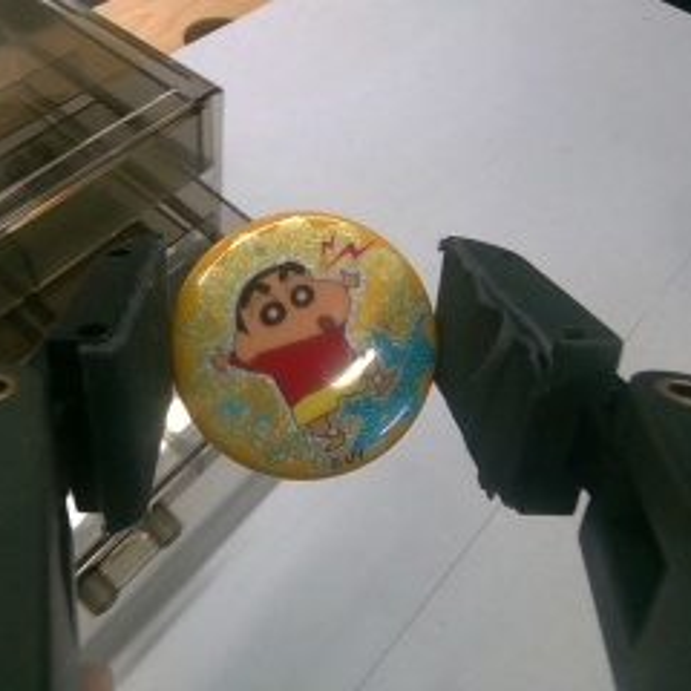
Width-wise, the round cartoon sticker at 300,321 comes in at 3.9 centimetres.
